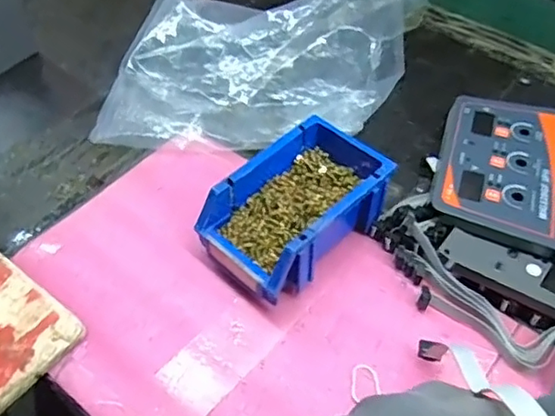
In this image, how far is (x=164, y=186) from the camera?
1.978 ft

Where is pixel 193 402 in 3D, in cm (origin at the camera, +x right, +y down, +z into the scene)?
(-6.5, 14.9, 45.5)

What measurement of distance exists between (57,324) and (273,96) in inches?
13.26

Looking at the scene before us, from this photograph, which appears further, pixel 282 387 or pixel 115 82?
pixel 115 82

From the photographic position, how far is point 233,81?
0.693 m

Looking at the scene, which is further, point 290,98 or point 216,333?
point 290,98

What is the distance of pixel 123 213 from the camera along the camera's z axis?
575 millimetres

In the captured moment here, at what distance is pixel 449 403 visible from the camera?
0.964ft

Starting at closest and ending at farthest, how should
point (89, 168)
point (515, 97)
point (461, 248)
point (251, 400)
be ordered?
point (251, 400), point (461, 248), point (89, 168), point (515, 97)

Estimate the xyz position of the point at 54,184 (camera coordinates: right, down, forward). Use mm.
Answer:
(-237, -25, 617)

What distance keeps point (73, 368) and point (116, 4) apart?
23.31 inches

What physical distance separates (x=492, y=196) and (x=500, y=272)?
0.244 feet

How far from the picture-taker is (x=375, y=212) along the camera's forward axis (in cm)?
54.9

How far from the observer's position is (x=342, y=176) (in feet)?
1.843

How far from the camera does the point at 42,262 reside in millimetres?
535

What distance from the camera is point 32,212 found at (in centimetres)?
59.1

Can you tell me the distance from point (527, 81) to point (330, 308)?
405mm

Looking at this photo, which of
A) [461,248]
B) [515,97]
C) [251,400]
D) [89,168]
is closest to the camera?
[251,400]

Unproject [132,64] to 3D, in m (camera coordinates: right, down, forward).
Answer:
(-0.183, -0.181, 0.734)

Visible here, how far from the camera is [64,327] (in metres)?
0.490

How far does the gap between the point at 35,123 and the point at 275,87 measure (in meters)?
0.282

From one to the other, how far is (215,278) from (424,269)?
0.186 metres

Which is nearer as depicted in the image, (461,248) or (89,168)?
(461,248)
